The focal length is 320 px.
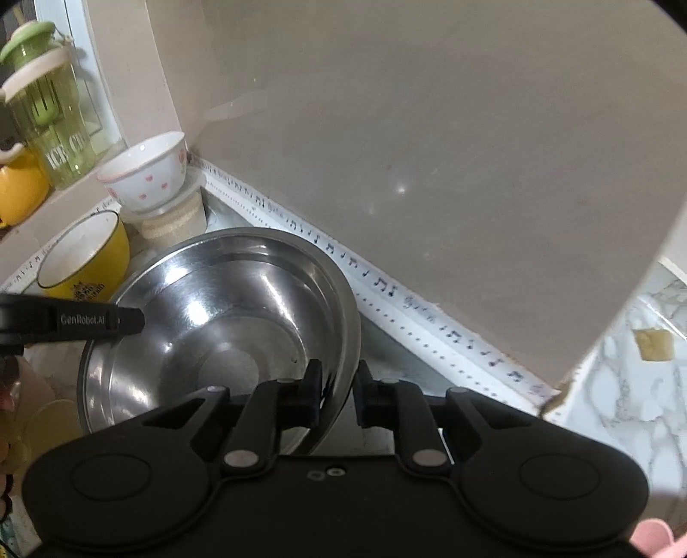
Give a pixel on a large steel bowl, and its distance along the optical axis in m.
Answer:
(223,326), 0.199 m

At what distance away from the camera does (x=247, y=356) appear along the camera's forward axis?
18.5 centimetres

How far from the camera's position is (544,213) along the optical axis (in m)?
0.090

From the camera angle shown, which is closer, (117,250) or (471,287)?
(471,287)

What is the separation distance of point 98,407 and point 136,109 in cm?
36.1

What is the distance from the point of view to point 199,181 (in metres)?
0.328

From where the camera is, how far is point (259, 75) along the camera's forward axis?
0.165 meters

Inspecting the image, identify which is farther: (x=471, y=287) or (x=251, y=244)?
(x=251, y=244)

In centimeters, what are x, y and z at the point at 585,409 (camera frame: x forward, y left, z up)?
(18.0, -19.2, -9.1)

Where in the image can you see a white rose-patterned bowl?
[146,176]

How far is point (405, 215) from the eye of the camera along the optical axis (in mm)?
150

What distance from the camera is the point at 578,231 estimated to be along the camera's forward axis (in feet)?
0.270

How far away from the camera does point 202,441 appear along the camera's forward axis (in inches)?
2.54

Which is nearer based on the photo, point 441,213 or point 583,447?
point 583,447

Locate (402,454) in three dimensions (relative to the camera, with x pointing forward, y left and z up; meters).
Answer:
(0.059, -0.013, -0.033)

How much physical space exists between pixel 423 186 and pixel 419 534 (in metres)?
0.125

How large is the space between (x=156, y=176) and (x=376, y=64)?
258 millimetres

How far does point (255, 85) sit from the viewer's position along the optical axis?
0.175 meters

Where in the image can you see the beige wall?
(430,150)

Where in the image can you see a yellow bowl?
(86, 262)

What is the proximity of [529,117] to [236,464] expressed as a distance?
11.8 centimetres
